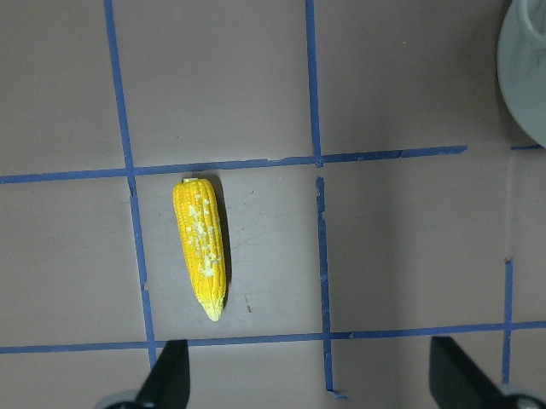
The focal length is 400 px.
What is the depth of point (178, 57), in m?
0.469
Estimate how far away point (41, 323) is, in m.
0.545
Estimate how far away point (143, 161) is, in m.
0.497
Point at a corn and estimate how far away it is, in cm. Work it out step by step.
Location: (194, 199)
Edge pixels: (189, 178), (218, 319)
Span in the image = √((218 - 189)² + (319 - 178)²) = 144 px
Actual span ≈ 18.2 cm
Distance = focal length · actual span / span in the image = 400 · 18.2 / 144 = 50.6 cm
